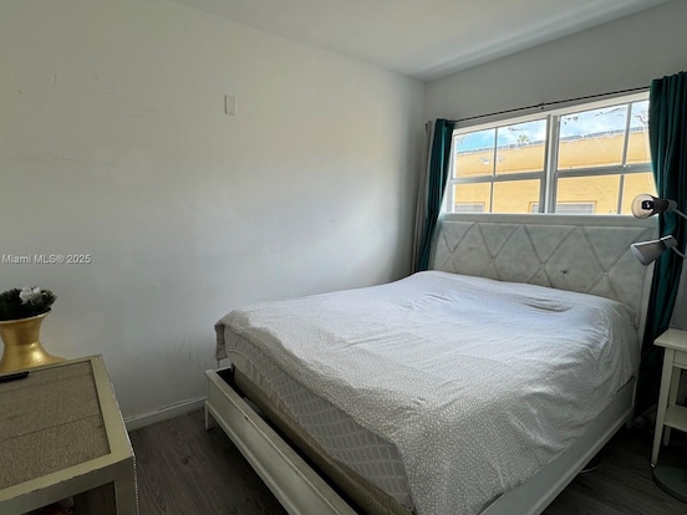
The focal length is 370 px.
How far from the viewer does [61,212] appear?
1963 millimetres

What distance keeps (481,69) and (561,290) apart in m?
1.98

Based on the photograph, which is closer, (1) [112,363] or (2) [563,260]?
(1) [112,363]

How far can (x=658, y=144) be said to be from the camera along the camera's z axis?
7.61 ft

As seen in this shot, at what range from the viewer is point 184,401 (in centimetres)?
248

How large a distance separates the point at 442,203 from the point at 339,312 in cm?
184

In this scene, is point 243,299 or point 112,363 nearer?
point 112,363

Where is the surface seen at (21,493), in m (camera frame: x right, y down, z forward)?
(-0.70, 0.52, 0.77)

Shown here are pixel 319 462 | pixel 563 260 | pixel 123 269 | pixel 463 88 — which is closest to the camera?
pixel 319 462

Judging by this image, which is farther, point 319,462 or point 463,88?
point 463,88

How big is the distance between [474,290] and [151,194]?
2320 mm

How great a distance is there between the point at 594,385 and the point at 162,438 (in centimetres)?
237

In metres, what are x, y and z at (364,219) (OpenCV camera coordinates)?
(0.18, -0.35, 3.39)

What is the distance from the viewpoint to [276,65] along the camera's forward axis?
2.69 metres

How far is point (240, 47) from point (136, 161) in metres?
1.07

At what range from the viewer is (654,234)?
2.36 metres

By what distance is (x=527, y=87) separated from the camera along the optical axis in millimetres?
2936

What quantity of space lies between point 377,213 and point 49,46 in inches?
101

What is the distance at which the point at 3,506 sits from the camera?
2.44ft

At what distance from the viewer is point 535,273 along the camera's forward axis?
9.29 ft

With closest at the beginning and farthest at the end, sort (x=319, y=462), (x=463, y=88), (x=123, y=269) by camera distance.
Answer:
(x=319, y=462)
(x=123, y=269)
(x=463, y=88)

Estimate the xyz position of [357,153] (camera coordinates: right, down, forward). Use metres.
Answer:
(0.12, -0.92, 3.26)

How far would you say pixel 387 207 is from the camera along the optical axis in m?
3.57
